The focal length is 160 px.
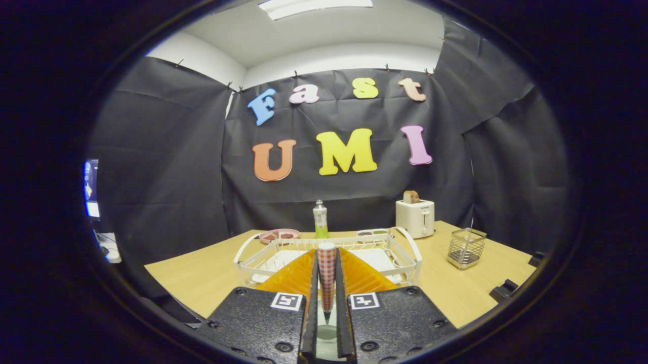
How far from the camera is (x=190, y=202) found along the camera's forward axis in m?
0.764

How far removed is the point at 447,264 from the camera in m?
0.311

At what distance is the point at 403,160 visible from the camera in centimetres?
92.0

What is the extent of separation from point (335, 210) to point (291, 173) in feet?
1.253

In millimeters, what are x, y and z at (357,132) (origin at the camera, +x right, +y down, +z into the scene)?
(181, -395, 981)

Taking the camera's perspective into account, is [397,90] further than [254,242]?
Yes

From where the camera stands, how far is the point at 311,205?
0.981 m

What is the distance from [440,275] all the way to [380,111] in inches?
43.17

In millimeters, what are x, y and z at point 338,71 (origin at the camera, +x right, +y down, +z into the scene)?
(84, -1098, 1019)

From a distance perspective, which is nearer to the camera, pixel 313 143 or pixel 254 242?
pixel 254 242

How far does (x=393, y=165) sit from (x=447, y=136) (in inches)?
19.84

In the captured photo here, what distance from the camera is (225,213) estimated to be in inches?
41.00

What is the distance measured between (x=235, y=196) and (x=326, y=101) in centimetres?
102.2

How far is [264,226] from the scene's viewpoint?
101.2 cm

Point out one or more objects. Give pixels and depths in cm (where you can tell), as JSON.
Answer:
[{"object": "wooden table", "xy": [202, 275]}, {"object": "small wire basket", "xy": [466, 247]}, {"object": "white wire dish rack", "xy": [412, 252]}, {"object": "small divided dish", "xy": [374, 238]}, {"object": "green-and-white bottle", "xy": [320, 218], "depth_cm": 70.4}, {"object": "white toaster", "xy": [414, 216], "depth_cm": 57.5}]

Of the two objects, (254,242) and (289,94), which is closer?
(254,242)

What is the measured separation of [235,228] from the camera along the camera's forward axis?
103.2cm

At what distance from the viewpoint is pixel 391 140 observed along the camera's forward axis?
94.8 centimetres
